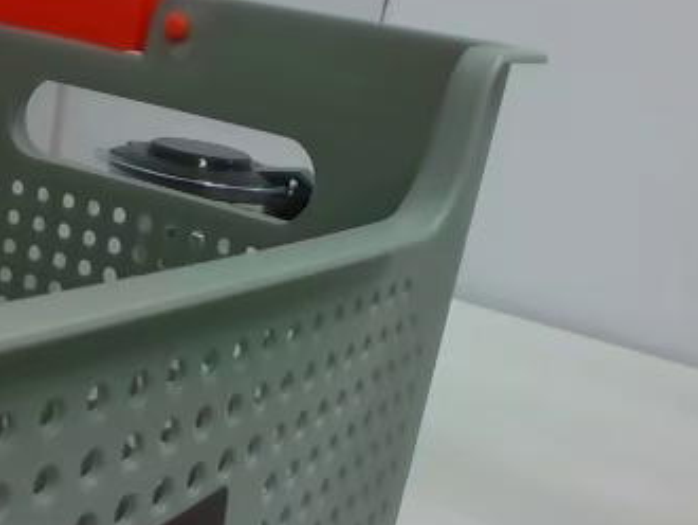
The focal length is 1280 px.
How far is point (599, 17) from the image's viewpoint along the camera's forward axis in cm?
88.6

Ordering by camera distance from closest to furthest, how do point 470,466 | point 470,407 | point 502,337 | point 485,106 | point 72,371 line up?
point 72,371 → point 485,106 → point 470,466 → point 470,407 → point 502,337

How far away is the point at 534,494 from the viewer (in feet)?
1.90

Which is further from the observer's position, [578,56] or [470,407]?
[578,56]

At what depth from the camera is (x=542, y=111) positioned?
0.91 m

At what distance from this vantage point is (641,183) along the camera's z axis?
34.84 inches

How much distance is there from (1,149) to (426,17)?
55.6 centimetres

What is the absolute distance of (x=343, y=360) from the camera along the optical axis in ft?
0.86

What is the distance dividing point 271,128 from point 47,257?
9.4 cm

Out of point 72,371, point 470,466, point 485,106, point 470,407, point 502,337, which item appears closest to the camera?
point 72,371

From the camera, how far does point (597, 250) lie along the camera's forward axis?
90.2 centimetres

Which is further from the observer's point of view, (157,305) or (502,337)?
(502,337)

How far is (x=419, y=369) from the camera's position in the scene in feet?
1.05

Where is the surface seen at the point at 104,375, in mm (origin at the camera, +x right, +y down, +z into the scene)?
(-34, 16, 178)

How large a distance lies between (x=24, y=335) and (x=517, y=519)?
425mm

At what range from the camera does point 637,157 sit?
34.84 inches

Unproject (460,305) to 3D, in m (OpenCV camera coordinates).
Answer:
(0.076, 0.030, 0.901)

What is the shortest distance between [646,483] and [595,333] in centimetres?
29.3

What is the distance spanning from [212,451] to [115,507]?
0.091ft

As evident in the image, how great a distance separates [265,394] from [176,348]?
0.04m

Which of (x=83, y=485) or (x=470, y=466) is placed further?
(x=470, y=466)

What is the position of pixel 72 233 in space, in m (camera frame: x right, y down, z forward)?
(-0.091, -0.010, 0.419)

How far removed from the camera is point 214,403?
0.21 meters
